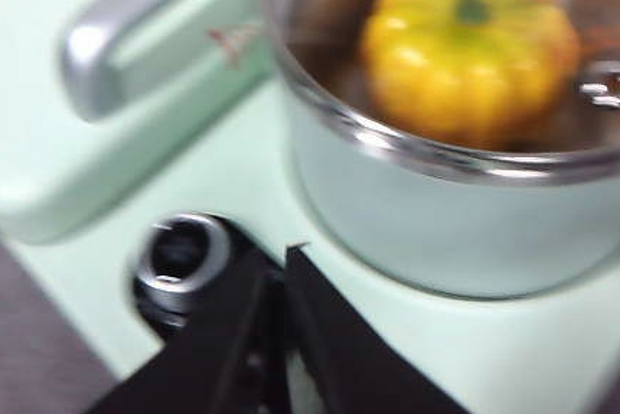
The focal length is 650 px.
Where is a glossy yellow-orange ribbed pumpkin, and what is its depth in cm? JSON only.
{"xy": [470, 59], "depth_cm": 24.3}
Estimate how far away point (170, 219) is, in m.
0.250
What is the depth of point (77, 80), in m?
0.256
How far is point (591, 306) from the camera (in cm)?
22.9
